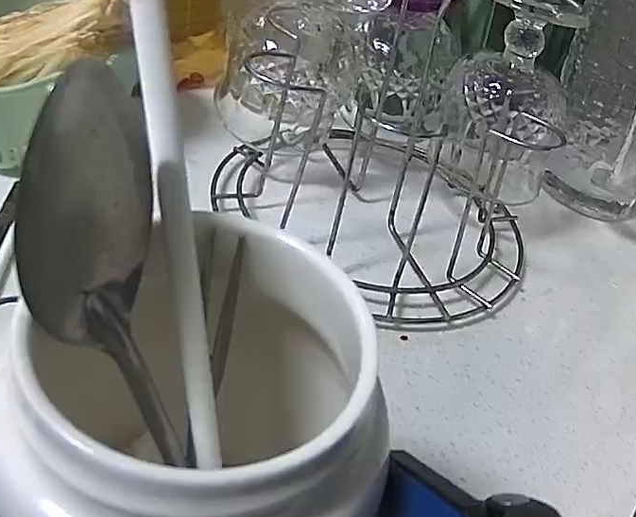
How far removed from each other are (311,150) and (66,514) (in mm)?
316

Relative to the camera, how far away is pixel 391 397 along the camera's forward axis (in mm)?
282

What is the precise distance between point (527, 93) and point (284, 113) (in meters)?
0.128

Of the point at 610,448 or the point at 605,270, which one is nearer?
the point at 610,448

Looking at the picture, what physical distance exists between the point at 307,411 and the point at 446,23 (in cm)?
25.2

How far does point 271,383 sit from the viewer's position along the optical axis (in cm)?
14.7

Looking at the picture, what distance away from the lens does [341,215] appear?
0.364m

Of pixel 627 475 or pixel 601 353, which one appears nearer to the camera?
pixel 627 475

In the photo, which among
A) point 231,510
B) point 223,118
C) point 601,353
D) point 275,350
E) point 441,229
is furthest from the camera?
point 223,118

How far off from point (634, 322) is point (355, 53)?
0.666ft

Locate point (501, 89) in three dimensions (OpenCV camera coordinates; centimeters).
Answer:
(9.6, -8.6, 34.5)

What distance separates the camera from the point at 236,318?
143mm

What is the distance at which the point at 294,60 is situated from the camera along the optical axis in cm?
33.6

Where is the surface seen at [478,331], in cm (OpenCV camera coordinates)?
(7.6, 3.3, 32.2)

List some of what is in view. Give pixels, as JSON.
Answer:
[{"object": "white chopstick", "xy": [161, 112]}, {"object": "metal spoon", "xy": [87, 206]}]

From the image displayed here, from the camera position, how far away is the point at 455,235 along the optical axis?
37.5 centimetres

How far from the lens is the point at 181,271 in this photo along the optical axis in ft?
0.366

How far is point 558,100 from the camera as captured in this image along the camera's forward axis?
1.130ft
